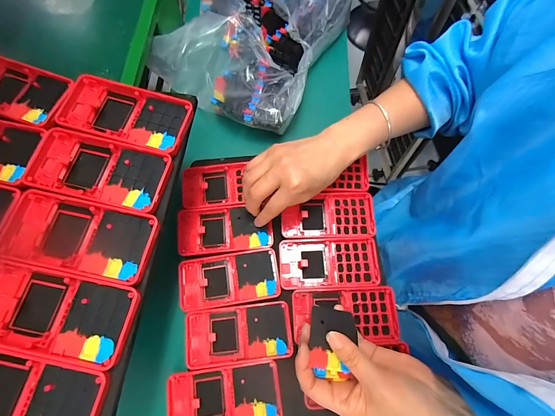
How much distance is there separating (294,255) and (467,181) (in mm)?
213

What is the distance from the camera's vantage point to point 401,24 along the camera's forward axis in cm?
84.3

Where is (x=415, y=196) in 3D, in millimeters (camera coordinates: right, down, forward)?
(189, -15, 402)

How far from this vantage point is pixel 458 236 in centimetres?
28.1

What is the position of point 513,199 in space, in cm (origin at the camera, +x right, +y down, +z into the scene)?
(19.5, -0.7, 24.3)

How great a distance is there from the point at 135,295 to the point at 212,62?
399mm

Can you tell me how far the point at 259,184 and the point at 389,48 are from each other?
87.2cm

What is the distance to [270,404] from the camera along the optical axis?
326 millimetres

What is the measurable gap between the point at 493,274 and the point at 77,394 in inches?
13.40

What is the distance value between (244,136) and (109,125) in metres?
0.205

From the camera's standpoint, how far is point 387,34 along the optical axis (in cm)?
95.1

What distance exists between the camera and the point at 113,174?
277mm

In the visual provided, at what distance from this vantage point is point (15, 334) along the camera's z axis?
0.236 meters

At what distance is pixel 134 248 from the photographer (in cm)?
25.4

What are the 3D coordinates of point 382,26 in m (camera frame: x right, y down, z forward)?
(0.355, -0.613, 0.988)

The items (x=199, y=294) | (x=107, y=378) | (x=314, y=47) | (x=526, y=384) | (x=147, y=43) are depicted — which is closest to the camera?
(x=526, y=384)

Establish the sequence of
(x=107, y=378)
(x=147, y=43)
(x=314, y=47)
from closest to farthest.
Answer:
(x=107, y=378)
(x=147, y=43)
(x=314, y=47)

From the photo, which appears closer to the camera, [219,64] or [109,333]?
[109,333]

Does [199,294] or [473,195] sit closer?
[473,195]

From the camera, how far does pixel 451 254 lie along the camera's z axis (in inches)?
11.08

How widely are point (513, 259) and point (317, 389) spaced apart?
198 millimetres

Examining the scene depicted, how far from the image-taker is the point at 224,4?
0.524 meters
